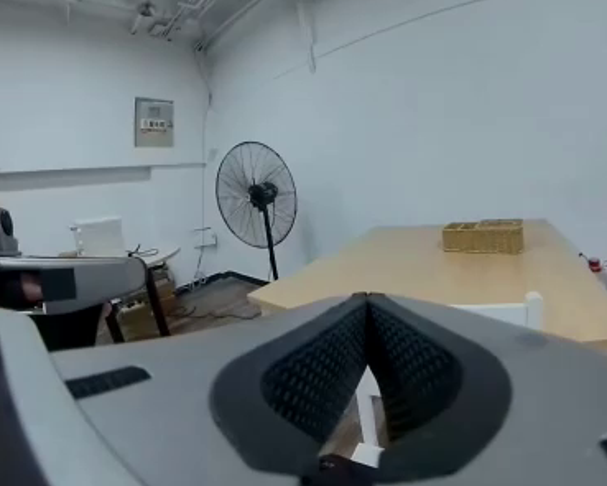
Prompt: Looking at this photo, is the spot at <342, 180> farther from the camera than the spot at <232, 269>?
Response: no

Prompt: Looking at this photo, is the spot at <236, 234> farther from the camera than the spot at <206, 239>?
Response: no

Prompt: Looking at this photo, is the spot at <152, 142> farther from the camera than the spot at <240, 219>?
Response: yes

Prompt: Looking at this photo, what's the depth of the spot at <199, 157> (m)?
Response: 3.27 m

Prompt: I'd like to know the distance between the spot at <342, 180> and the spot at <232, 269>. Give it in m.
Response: 2.19 m

